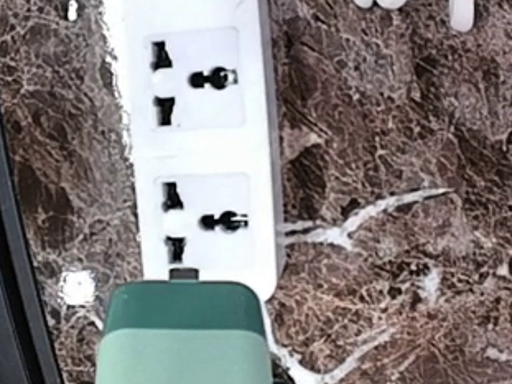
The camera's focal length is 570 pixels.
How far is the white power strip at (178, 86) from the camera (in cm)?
19.8
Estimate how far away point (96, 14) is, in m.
0.23
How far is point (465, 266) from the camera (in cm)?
19.9
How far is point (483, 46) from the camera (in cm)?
19.5
